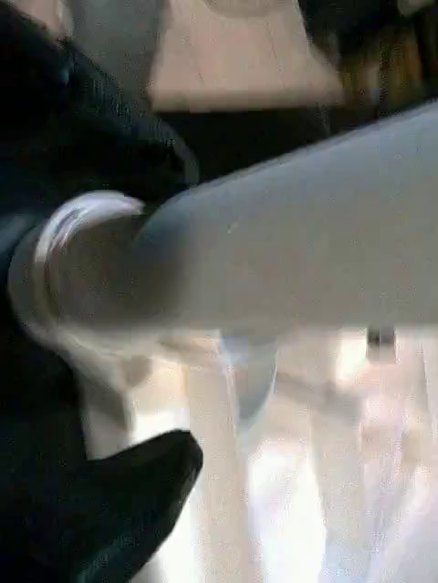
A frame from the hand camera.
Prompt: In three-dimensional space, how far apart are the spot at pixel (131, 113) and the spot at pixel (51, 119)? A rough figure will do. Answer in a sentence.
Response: The 3D distance between the spot at pixel (131, 113) and the spot at pixel (51, 119) comes to 14 millimeters.

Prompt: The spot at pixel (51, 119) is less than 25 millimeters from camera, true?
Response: No

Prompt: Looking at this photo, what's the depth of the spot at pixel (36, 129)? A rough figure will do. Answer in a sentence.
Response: The spot at pixel (36, 129) has a depth from the camera of 64 millimeters.

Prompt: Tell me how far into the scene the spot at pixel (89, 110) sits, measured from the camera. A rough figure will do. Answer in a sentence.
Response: From the lens, the spot at pixel (89, 110) is about 61 millimeters away.

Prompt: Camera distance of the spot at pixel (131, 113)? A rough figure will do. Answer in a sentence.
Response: Relative to the camera, the spot at pixel (131, 113) sits at a depth of 67 millimeters.

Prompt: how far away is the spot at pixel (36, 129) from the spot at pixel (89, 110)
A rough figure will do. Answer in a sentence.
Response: The spot at pixel (89, 110) and the spot at pixel (36, 129) sit about 11 millimeters from each other.

